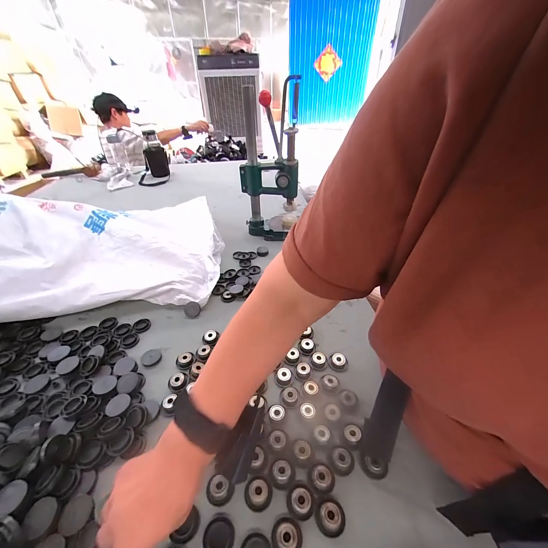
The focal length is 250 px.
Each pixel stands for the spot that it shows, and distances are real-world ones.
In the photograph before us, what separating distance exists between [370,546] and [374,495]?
0.044 meters

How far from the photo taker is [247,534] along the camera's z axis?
0.269 m

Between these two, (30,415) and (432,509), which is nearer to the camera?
(432,509)

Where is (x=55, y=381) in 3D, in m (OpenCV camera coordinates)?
(-0.354, 0.174, 0.408)

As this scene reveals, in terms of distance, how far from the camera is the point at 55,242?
2.016ft

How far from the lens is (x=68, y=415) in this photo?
1.142 feet

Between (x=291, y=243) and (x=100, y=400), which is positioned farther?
(x=100, y=400)

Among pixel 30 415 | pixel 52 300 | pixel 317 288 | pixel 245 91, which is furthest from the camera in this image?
pixel 245 91

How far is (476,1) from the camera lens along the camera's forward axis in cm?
13.1

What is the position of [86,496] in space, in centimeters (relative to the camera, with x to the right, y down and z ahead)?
(-21.4, 25.3, 28.7)

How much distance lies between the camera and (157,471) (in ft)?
0.759

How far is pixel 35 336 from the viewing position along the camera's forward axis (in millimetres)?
474

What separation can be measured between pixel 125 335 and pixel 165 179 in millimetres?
1028

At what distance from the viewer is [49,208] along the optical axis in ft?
2.420

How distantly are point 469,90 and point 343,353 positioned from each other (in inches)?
15.85

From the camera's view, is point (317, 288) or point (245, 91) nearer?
point (317, 288)

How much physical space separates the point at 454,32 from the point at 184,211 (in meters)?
0.772

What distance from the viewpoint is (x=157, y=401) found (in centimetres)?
38.2

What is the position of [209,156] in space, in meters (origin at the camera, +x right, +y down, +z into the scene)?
(-0.455, -0.822, 1.762)

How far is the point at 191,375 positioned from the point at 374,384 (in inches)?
11.49

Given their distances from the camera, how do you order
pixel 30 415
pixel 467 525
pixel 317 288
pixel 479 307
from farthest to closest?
pixel 30 415 → pixel 467 525 → pixel 317 288 → pixel 479 307

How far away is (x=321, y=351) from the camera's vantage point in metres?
0.453

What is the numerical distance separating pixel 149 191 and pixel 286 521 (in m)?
1.289
